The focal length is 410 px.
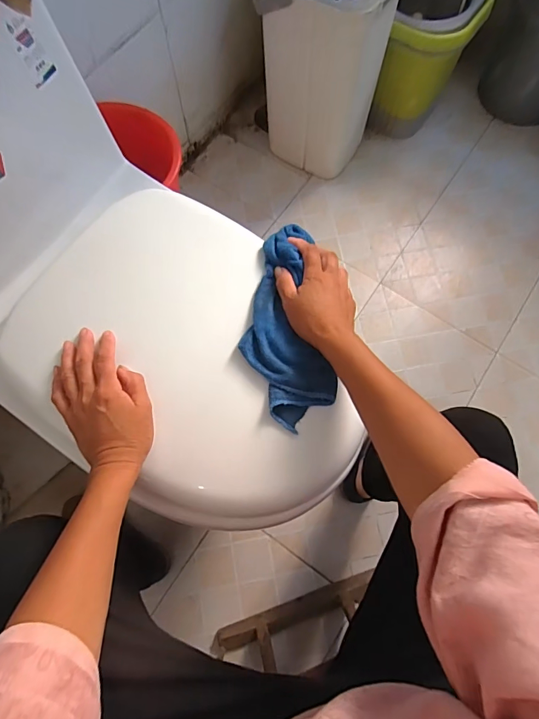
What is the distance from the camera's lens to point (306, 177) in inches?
42.45

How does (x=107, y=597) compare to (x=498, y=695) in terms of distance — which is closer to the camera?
(x=498, y=695)

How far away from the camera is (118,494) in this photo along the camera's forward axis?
376 millimetres

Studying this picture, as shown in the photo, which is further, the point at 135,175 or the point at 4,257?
the point at 135,175

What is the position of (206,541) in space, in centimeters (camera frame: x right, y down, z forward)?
(-12.3, 35.6, 81.1)

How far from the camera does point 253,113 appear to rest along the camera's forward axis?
1.15 metres

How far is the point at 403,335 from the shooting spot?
3.068 feet

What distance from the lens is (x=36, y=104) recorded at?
47.5 cm

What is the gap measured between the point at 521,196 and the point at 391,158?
13.59 inches

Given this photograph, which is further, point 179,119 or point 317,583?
point 179,119

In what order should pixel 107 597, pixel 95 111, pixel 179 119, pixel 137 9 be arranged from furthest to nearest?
pixel 179 119 > pixel 137 9 > pixel 95 111 > pixel 107 597

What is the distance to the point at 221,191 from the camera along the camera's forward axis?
3.514ft

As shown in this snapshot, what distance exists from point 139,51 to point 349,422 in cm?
82.1

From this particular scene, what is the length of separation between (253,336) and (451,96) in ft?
3.69

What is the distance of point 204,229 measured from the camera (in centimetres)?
53.2

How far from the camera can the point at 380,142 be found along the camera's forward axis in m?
1.12

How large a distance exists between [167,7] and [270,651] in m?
1.19

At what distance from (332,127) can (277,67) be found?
17.0 cm

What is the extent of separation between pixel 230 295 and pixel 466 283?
0.72 meters

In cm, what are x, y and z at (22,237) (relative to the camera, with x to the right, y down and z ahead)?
(-32.9, -16.3, 55.1)

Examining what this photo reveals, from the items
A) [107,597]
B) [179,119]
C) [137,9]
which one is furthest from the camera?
[179,119]

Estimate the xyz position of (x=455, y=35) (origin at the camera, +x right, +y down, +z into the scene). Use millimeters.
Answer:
(392, -681, 871)

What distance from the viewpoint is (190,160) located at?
110.3 centimetres
